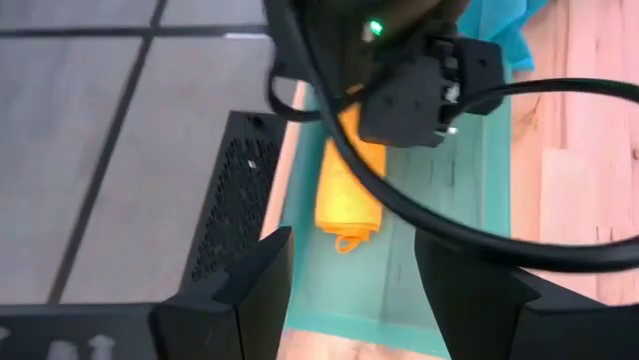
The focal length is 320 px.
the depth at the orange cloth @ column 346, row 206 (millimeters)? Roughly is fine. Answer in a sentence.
From the lens, the orange cloth @ column 346, row 206 is about 305mm away.

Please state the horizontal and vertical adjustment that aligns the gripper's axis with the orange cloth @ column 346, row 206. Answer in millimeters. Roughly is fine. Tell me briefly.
The gripper should go 12mm right and 70mm down.

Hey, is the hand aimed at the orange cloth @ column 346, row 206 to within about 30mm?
Nope

